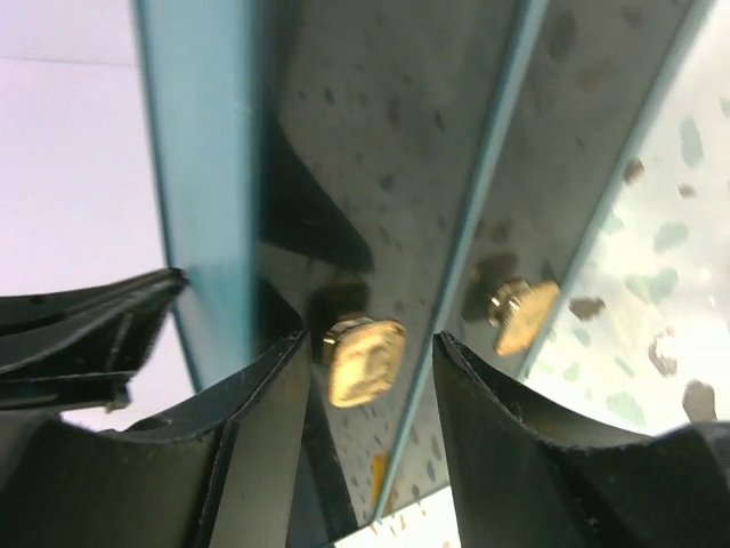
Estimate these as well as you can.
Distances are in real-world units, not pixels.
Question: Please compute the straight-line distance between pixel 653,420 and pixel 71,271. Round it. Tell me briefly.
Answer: Best guess: 87 centimeters.

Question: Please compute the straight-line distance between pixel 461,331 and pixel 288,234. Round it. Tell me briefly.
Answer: Best guess: 10 centimeters.

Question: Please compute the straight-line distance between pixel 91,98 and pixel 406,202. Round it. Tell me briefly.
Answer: Best guess: 84 centimeters.

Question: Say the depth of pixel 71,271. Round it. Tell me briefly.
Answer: 77 centimeters or so.

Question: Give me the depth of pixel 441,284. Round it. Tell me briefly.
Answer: 17 centimeters from the camera.

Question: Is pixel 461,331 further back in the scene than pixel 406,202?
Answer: Yes.

